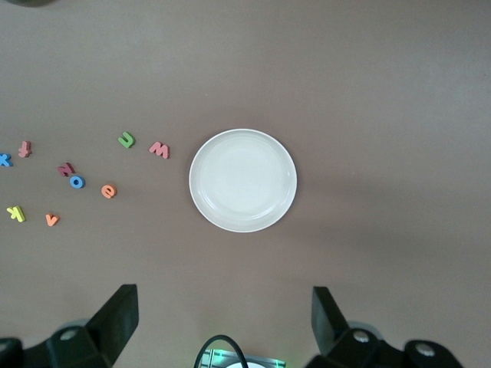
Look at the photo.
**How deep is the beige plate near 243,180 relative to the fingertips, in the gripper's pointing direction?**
16.1 inches

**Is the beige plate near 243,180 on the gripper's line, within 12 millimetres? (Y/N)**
N

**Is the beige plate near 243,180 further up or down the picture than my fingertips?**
up

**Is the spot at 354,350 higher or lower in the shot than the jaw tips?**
lower

